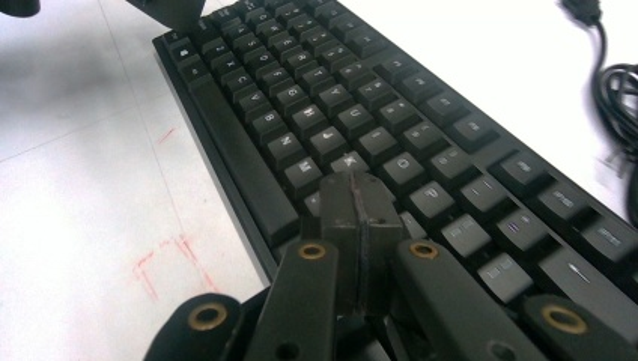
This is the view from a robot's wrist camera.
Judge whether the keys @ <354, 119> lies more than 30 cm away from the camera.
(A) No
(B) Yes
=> A
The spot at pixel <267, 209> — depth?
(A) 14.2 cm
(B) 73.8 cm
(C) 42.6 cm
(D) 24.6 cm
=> A
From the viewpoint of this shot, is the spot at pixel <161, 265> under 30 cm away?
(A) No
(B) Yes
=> B
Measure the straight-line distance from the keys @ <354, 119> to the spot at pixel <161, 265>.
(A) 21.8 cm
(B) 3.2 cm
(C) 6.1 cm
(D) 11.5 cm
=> D
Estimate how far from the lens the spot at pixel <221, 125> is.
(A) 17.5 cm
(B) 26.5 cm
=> A
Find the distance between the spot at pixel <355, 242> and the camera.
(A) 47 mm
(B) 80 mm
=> B
